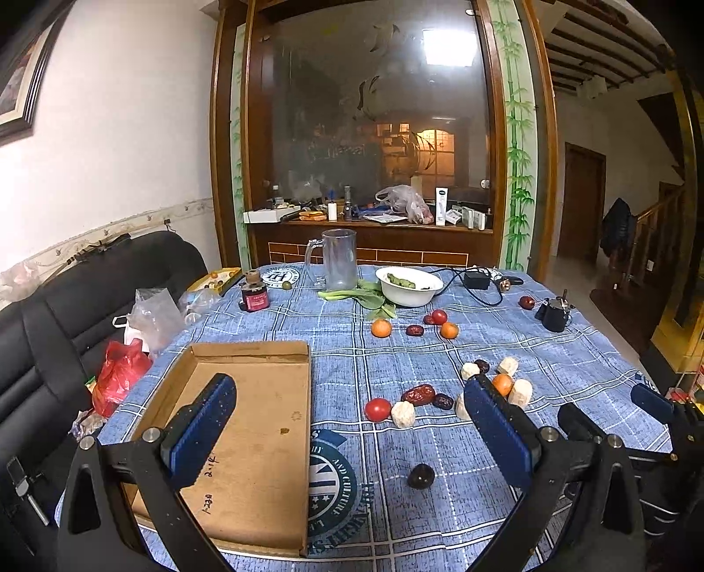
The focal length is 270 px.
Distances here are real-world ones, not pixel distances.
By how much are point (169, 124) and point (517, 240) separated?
6.648ft

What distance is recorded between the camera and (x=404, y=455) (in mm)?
253

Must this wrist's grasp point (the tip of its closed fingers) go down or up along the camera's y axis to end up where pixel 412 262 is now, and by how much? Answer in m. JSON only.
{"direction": "up", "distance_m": 0.181}

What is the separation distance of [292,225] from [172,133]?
1021 millimetres

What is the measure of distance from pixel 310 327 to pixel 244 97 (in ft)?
4.383

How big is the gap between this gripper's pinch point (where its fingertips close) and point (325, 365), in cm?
28.7

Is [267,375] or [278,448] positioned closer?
[278,448]

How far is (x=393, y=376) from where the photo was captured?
1.234 feet

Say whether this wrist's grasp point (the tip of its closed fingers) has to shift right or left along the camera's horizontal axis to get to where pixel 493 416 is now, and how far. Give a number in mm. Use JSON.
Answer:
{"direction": "right", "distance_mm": 50}

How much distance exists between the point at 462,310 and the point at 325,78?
1.303 metres

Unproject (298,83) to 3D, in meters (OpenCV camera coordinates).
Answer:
(-0.282, -1.136, 1.097)

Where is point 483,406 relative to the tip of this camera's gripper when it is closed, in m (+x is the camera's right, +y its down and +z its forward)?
(0.050, 0.006, -0.044)

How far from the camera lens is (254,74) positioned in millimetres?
1037

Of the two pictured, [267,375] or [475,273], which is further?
[475,273]

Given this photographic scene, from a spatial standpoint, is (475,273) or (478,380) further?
(475,273)

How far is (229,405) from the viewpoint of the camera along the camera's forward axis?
9.6 centimetres

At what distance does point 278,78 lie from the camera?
1.105 m

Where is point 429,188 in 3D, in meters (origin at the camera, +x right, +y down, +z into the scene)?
(0.368, -0.503, 1.159)

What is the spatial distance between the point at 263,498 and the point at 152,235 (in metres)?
1.369

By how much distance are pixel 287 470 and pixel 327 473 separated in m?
0.043

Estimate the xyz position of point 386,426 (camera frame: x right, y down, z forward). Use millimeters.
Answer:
(42, 155, 295)

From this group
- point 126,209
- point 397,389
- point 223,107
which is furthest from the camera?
point 223,107

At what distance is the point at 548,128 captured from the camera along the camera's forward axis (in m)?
0.745

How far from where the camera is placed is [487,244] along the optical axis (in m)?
1.035

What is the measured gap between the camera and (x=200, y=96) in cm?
123.2

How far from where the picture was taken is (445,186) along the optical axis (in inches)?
44.67

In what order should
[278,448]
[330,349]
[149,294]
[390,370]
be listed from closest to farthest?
[278,448] → [390,370] → [330,349] → [149,294]
